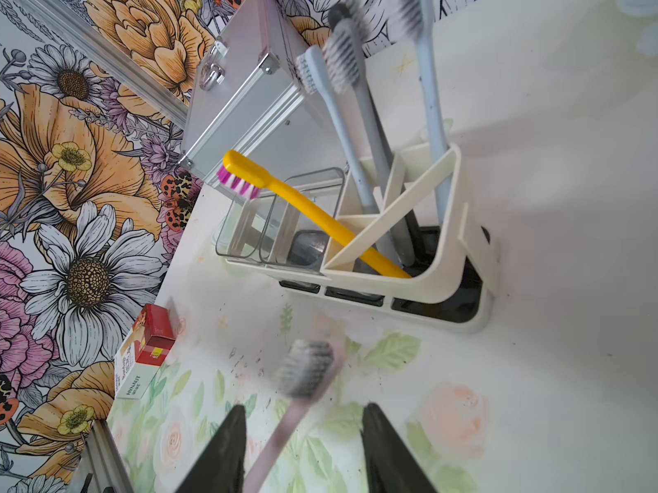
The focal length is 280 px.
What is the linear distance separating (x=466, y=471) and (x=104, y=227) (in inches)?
29.38

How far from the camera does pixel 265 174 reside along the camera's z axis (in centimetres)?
14.6

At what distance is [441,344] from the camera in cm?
23.1

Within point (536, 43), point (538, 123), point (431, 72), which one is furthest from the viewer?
point (536, 43)

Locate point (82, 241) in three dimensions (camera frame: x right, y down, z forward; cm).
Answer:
(-54.2, -1.0, 55.4)

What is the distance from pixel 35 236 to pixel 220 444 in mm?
707

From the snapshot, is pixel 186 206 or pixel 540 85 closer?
pixel 540 85

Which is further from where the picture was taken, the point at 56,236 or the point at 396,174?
the point at 56,236

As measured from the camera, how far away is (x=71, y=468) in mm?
534

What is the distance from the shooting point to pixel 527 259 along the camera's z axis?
0.222 meters

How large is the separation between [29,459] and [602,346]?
90.0 centimetres

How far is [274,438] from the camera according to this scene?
28.6 centimetres

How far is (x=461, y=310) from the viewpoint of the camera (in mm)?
217

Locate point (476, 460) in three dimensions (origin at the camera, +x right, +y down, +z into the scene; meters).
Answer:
(0.098, 0.135, 0.192)

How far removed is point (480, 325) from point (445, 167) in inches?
4.85

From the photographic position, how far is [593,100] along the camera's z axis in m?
0.242

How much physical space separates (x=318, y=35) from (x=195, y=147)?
29.2 centimetres

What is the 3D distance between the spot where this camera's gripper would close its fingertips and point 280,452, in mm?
239

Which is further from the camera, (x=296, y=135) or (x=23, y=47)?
(x=23, y=47)

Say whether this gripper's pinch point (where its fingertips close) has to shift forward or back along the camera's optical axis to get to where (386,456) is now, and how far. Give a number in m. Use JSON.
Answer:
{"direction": "back", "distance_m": 0.023}

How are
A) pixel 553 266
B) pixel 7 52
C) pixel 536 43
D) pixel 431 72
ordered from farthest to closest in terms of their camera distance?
1. pixel 7 52
2. pixel 536 43
3. pixel 553 266
4. pixel 431 72

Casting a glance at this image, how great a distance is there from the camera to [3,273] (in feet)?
1.521

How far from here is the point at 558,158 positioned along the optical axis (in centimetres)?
23.9

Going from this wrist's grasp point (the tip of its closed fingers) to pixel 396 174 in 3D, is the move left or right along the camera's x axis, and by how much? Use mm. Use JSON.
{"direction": "right", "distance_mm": 49}

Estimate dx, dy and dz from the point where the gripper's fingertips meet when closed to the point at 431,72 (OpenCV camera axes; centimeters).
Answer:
(5.0, -12.1, 2.9)

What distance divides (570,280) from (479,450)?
124 mm

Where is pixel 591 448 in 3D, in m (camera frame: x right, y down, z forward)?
(0.147, 0.107, 0.167)
